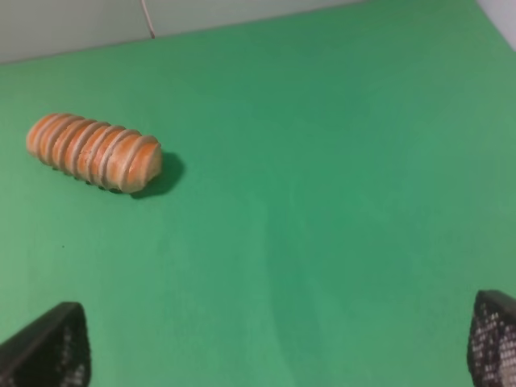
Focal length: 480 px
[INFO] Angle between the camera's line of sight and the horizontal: 50 degrees
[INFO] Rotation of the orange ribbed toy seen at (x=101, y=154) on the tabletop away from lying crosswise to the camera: 23 degrees
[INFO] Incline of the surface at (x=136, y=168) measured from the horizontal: 44 degrees
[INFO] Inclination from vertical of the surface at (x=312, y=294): 90 degrees
